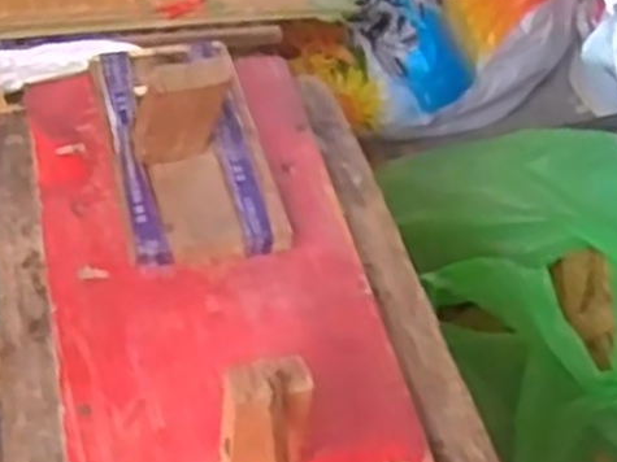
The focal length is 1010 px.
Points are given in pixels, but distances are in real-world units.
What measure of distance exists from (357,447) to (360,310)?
0.252 feet

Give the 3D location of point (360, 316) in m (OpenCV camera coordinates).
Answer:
(0.026, 0.044, 0.536)

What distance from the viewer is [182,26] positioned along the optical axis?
3.170 feet

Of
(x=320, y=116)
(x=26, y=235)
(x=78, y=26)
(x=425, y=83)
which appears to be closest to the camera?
(x=26, y=235)

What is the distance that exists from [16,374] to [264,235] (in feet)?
0.486

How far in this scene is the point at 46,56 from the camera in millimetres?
865

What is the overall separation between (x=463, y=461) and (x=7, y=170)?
30.5 cm

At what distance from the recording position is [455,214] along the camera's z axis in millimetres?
955

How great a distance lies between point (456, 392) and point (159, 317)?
0.157m

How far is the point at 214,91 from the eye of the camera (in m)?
0.517

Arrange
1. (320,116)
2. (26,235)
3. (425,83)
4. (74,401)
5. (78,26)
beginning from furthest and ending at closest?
(425,83)
(78,26)
(320,116)
(26,235)
(74,401)

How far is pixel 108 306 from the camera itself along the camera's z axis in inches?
20.54

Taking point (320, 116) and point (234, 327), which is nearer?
point (234, 327)

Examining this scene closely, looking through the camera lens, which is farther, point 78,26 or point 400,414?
point 78,26

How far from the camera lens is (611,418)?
872 millimetres

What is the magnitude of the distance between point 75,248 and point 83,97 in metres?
0.113

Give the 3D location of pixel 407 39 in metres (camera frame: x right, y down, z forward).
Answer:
(0.111, -0.219, 1.161)

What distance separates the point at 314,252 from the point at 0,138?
0.682 feet

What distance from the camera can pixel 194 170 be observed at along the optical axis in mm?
563

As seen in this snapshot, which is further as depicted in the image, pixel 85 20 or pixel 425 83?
pixel 425 83

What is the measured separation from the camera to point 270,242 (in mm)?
546

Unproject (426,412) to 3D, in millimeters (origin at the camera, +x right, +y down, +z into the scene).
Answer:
(59, 91, 524)

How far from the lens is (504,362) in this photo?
0.885 metres
